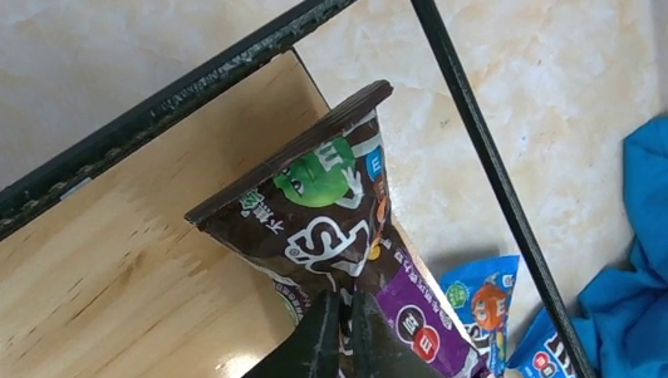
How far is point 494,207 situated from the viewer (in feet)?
1.276

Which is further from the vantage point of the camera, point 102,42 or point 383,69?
point 383,69

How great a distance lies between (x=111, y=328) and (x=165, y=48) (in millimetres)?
198

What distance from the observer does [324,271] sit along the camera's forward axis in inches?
5.37

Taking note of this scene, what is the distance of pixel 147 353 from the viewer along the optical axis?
0.161 meters

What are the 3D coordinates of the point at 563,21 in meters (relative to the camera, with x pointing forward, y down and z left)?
(0.393, -0.119, -0.164)

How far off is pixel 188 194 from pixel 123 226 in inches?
0.81

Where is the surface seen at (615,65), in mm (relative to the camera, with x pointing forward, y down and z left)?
(410, -93, -213)

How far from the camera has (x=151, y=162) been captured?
157 mm

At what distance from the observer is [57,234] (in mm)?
151

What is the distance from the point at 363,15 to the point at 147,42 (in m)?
0.131

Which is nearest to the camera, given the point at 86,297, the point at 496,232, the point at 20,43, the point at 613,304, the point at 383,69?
the point at 86,297

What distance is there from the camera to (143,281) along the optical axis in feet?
0.523

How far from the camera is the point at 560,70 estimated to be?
0.396 m

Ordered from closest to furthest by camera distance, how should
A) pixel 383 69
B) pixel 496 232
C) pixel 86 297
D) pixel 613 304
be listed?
pixel 86 297
pixel 383 69
pixel 496 232
pixel 613 304

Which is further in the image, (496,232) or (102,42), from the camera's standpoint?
(496,232)

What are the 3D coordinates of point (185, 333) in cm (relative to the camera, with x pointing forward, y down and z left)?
(16.4, 4.4, 4.6)

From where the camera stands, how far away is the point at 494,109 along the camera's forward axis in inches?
15.04

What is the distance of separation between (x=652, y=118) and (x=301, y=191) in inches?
15.76

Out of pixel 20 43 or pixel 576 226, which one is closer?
pixel 20 43

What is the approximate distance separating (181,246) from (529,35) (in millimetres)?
314

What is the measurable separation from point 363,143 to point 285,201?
24 millimetres

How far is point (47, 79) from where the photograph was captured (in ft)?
0.968
